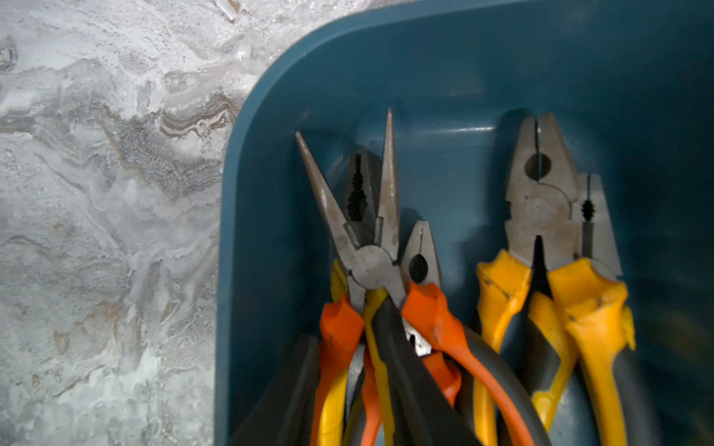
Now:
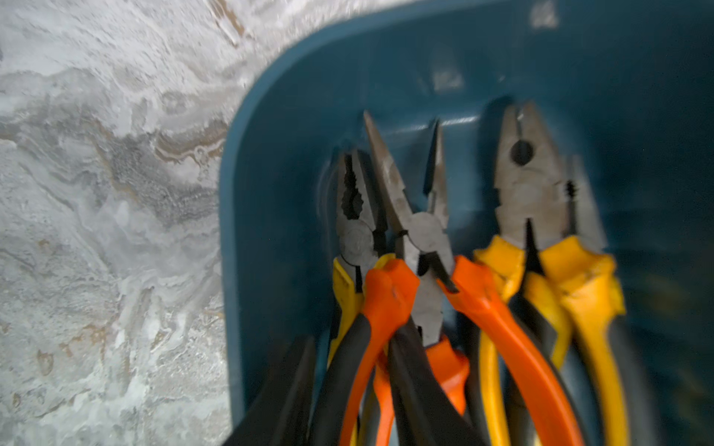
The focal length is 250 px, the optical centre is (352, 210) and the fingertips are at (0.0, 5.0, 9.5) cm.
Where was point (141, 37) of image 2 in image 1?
[144, 23]
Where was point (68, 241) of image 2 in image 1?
[81, 223]
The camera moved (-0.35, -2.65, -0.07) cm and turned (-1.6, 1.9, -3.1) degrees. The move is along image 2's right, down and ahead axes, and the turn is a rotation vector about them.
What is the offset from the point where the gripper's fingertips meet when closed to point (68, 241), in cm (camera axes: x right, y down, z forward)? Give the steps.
In image 1: (81, 223)
Lens distortion: small
Corrected for the turn = (81, 223) rotated by (1.6, -1.9, 3.1) degrees = (62, 201)
Shift in y = 201 - 241 = -40 px
Pixels from centre = 201 - 210 = -9 px
Depth = (focal length × move down - pixels from centre × move ahead) / shift = (250 × (-2.65) - (-9) × (-0.07)) / (-40) = (-662.5 - 0.63) / (-40) = -663.13 / (-40) = 16.6 cm
Right of the camera = (x - centre x) × depth / focal length = (68 - 352) × 16.6 / 250 = -18.9 cm
Down from the camera = (y - centre y) × depth / focal length = (241 - 210) × 16.6 / 250 = 2.1 cm
From the fingertips = (right, down, depth) - fingertips = (-18.9, 2.1, 16.6) - (0.0, 5.0, 9.5) = (-18.9, -2.9, 7.1) cm
Would closing now pinch that exact spot? no
